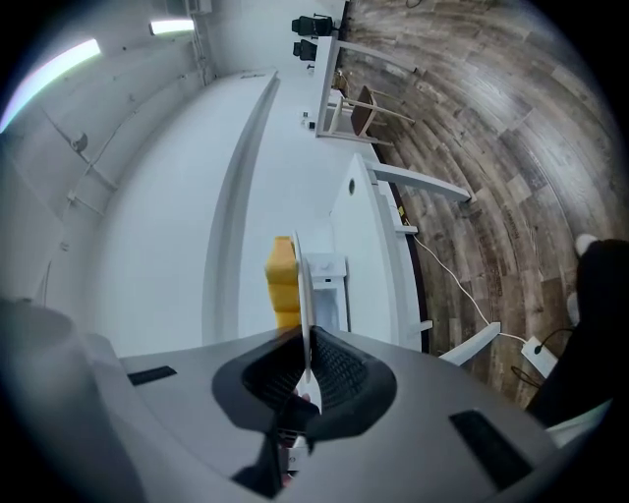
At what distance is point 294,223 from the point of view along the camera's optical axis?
40.35 inches

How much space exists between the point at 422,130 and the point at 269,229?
1436mm

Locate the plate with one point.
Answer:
(303, 286)

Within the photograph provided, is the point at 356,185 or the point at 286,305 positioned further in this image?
the point at 356,185

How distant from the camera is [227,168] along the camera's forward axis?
94.1 centimetres

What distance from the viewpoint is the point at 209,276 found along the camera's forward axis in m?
0.765

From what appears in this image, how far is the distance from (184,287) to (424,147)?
1.897 meters

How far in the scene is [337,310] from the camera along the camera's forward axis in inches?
22.79

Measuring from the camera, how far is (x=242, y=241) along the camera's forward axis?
0.952 m

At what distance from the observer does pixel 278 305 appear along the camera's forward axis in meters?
0.102

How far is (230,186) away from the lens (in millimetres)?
1036

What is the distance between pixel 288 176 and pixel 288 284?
1253 millimetres

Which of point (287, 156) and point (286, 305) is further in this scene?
point (287, 156)

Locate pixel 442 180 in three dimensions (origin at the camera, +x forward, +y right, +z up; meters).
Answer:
(0.770, 0.882, 0.490)

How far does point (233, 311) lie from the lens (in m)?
0.816

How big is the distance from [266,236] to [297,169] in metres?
0.666

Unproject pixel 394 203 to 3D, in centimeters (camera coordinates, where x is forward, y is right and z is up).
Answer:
(120.6, 72.4, 43.1)

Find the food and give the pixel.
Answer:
(283, 280)

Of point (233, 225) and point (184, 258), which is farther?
point (233, 225)
